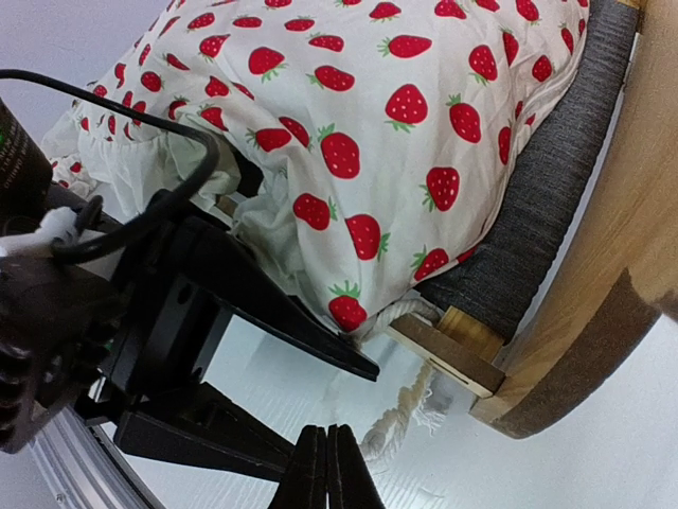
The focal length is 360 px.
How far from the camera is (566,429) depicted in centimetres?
17.8

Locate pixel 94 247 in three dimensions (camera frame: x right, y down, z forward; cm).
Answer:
(-6.1, -0.2, 8.0)

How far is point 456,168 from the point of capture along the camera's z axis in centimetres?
13.2

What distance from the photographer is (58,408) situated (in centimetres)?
7.6

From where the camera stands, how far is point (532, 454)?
0.180m

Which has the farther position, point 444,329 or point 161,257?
point 444,329

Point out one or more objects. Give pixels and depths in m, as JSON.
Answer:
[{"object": "white cloth", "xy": [350, 118], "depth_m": 0.127}, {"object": "dark grey mattress", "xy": [546, 180], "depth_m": 0.166}]

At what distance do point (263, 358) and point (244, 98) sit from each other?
0.190 meters

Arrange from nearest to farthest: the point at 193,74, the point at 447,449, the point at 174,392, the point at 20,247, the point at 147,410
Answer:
the point at 20,247 → the point at 147,410 → the point at 174,392 → the point at 193,74 → the point at 447,449

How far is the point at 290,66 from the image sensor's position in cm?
13.4

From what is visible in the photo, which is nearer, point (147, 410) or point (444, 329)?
point (147, 410)

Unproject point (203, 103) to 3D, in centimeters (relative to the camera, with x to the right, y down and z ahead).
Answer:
(-6.6, -7.9, 17.0)

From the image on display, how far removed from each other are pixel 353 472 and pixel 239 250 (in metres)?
0.081

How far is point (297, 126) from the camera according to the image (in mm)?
138

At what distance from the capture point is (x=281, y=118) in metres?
0.143

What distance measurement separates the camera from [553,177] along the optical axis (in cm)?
16.5

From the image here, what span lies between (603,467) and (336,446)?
0.207 m

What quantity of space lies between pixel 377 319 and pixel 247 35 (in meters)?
0.143
